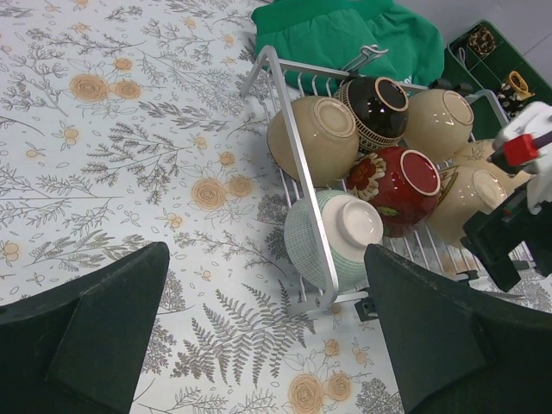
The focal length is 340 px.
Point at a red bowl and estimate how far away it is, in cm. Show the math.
Location: (395, 178)
Edge pixels: (370, 152), (423, 217)
Span in the image = √((423 - 370)² + (217 - 152)²) = 84 px
Real span ≈ 9.6 cm
Depth = focal length × real span / span in the image = 340 × 9.6 / 84 = 38.9 cm
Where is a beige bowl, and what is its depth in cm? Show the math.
Location: (472, 190)
Edge pixels: (431, 230), (485, 170)
Span in the image = √((485 - 431)² + (230 - 170)²) = 81 px
Real span ≈ 10.3 cm
Depth = focal length × real span / span in the image = 340 × 10.3 / 81 = 43.2 cm
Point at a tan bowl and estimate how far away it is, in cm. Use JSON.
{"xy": [474, 154], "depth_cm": 49.6}
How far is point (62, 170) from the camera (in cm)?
33.5
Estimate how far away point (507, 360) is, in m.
0.062
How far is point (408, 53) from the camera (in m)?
0.582
